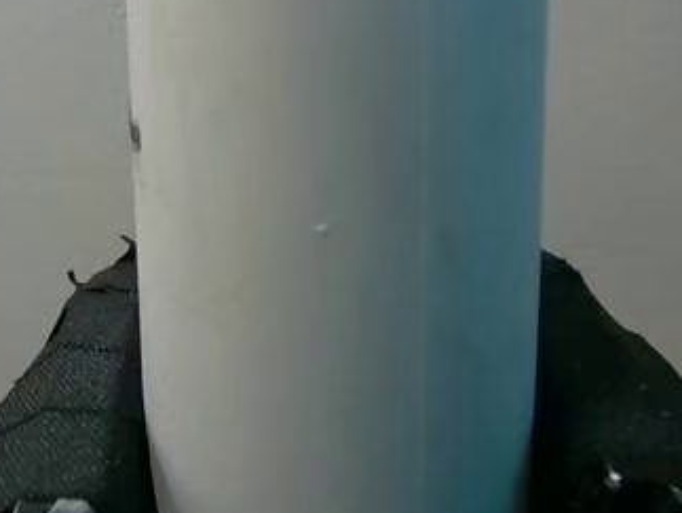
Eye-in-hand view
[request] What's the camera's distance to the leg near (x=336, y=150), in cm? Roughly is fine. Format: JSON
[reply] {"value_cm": 6}
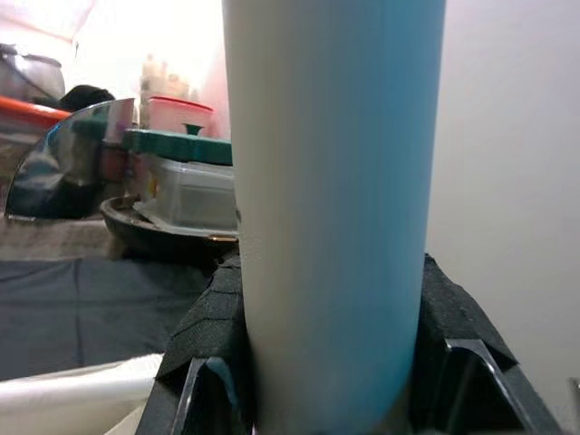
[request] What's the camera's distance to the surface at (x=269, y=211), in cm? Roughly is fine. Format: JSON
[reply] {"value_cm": 6}
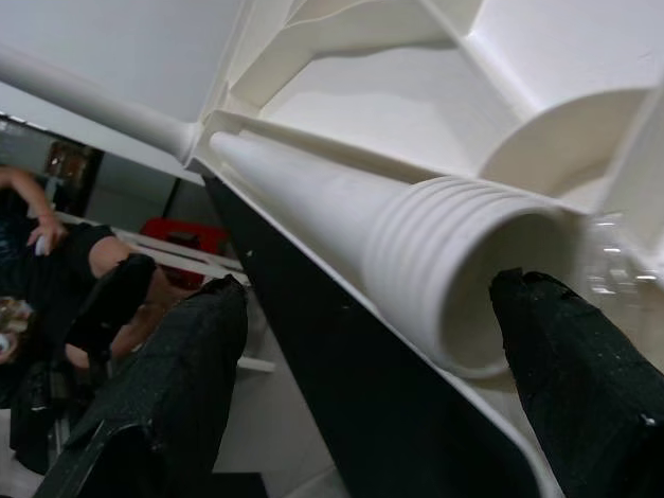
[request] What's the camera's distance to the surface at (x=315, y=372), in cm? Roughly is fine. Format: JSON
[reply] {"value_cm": 26}
